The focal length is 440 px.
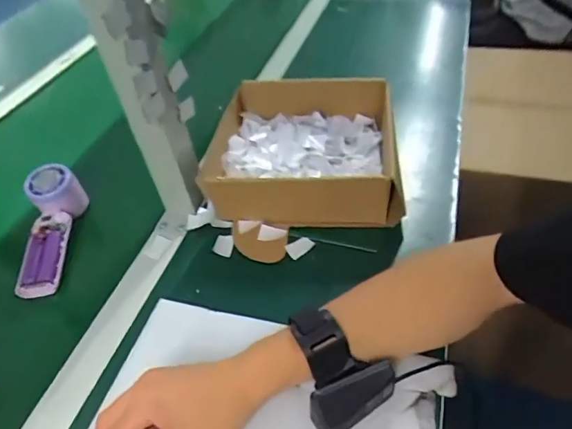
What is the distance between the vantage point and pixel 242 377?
334 millimetres

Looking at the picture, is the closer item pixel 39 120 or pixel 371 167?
pixel 371 167

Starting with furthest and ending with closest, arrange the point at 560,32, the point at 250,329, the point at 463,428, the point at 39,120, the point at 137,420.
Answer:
the point at 560,32, the point at 39,120, the point at 463,428, the point at 250,329, the point at 137,420

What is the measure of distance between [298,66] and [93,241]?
2.507 feet

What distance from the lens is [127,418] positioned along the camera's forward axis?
1.054 feet

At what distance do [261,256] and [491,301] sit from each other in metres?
0.232

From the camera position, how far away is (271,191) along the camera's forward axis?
1.556 feet

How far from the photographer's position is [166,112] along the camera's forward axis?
0.453m

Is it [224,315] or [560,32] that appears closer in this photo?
[224,315]

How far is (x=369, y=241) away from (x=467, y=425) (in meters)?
0.269

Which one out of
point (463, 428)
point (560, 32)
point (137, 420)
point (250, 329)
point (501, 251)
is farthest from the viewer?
point (560, 32)

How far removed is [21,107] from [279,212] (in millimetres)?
477

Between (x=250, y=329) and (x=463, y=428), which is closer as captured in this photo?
(x=250, y=329)

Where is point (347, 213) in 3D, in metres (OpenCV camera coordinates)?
(0.067, -0.001, 0.485)

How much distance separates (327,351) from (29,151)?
2.065ft

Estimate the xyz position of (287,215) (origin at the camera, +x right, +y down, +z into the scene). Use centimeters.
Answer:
(0.2, 0.1, 50.1)

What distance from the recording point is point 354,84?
1.926 ft

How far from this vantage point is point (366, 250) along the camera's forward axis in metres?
0.480

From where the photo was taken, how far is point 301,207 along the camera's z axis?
1.605 feet

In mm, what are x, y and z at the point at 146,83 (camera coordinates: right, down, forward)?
(-131, -124, 422)

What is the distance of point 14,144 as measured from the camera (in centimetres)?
72.2

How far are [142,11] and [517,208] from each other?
22.55 inches

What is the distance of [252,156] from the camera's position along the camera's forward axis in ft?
1.807
